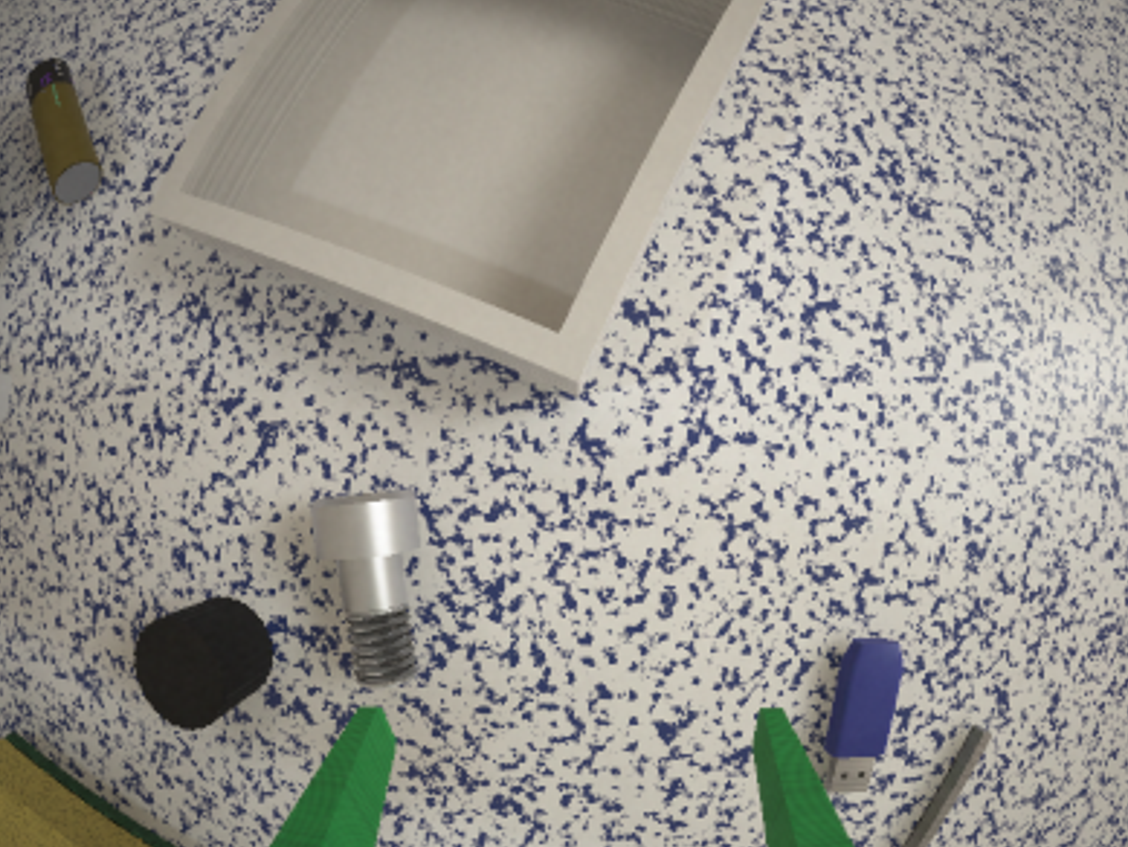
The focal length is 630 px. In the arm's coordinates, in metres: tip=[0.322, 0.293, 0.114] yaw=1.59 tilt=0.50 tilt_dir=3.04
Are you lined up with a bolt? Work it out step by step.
Bolt: at (372, 578)
Where the gripper would land: (570, 646)
Gap right in the image ≈ -0.043 m
Gap up in the image ≈ 0.021 m
Image right, in the arm's axes = (cos(yaw), sin(yaw)) = (cos(1.59), sin(1.59)) = (-0.019, 1.000)
Image up, in the arm's axes = (-sin(yaw), cos(yaw)) = (-1.000, -0.019)
Move = gap right × image right + gap up × image up = -0.043 × (-0.019, 1.000) + 0.021 × (-1.000, -0.019) = (-0.020, -0.043) m
New position = tip + move = (0.322, 0.293) + (-0.020, -0.043) = (0.302, 0.250) m
Distance to move = √((-0.020)² + (-0.043)²) = 0.047 m
Lined up (within 0.02 m)? 0.047 ≥ 0.02, so no
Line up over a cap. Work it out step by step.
Cap: at (201, 659)
Where the gripper would land: (570, 646)
Gap right in the image ≈ -0.086 m
Gap up in the image ≈ 0.003 m
Image right, in the arm's axes = (cos(yaw), sin(yaw)) = (cos(1.59), sin(1.59)) = (-0.019, 1.000)
Image up, in the arm's axes = (-sin(yaw), cos(yaw)) = (-1.000, -0.019)
Move = gap right × image right + gap up × image up = -0.086 × (-0.019, 1.000) + 0.003 × (-1.000, -0.019) = (-0.001, -0.086) m
New position = tip + move = (0.322, 0.293) + (-0.001, -0.086) = (0.321, 0.207) m
Distance to move = √((-0.001)² + (-0.086)²) = 0.086 m
Already lined up (within 0.02 m)? 0.086 ≥ 0.02, so no
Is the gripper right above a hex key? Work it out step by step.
Hex key: at (929, 825)
Where the gripper would land: (570, 646)
Gap right in the image ≈ 0.105 m
Gap up in the image ≈ -0.064 m
Image right, in the arm's axes = (cos(yaw), sin(yaw)) = (cos(1.59), sin(1.59)) = (-0.019, 1.000)
Image up, in the arm's axes = (-sin(yaw), cos(yaw)) = (-1.000, -0.019)
Move = gap right × image right + gap up × image up = 0.105 × (-0.019, 1.000) + (-0.064) × (-1.000, -0.019) = (0.062, 0.106) m
New position = tip + move = (0.322, 0.293) + (0.062, 0.106) = (0.384, 0.399) m
Distance to move = √(0.062² + 0.106²) = 0.123 m
Lined up (within 0.02 m)? 0.123 ≥ 0.02, so no
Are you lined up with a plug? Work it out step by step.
Plug: at (862, 712)
Where the gripper would land: (570, 646)
Gap right in the image ≈ 0.076 m
Gap up in the image ≈ -0.020 m
Image right, in the arm's axes = (cos(yaw), sin(yaw)) = (cos(1.59), sin(1.59)) = (-0.019, 1.000)
Image up, in the arm's axes = (-sin(yaw), cos(yaw)) = (-1.000, -0.019)
Move = gap right × image right + gap up × image up = 0.076 × (-0.019, 1.000) + (-0.020) × (-1.000, -0.019) = (0.019, 0.076) m
New position = tip + move = (0.322, 0.293) + (0.019, 0.076) = (0.341, 0.369) m
Distance to move = √(0.019² + 0.076²) = 0.078 m
Lined up (within 0.02 m)? 0.078 ≥ 0.02, so no
